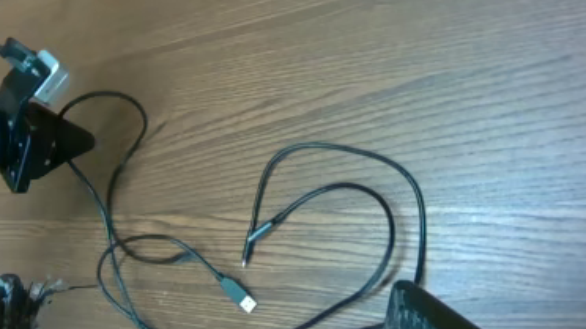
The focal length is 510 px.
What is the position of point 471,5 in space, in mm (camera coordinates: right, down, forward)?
(161, -146, 483)

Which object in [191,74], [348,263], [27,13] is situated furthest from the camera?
[27,13]

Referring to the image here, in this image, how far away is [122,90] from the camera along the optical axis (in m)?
0.634

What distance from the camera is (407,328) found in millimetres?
90

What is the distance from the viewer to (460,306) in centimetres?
45.1

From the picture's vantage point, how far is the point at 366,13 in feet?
1.711

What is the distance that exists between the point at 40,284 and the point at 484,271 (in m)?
0.518

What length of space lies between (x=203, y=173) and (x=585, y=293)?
353 mm

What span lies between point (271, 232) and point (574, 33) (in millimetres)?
316

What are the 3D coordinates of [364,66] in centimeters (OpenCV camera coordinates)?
(6.9, -9.7, 51.3)

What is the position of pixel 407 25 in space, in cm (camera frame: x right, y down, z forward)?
(10.8, -13.4, 50.3)

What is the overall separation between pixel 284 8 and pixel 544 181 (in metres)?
0.301

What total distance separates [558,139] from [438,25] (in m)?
0.141

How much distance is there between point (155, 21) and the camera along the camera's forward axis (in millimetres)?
631

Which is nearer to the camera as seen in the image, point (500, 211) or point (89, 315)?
point (500, 211)

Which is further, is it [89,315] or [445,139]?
[89,315]

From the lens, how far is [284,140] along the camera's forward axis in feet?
1.751

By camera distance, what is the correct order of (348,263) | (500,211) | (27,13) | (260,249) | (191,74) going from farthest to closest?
(27,13)
(191,74)
(260,249)
(348,263)
(500,211)

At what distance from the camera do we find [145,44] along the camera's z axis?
0.631 m

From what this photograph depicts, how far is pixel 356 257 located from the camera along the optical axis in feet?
1.605

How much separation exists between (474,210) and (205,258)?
0.267 m

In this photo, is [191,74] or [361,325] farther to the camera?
[191,74]

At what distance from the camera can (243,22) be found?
1.895ft
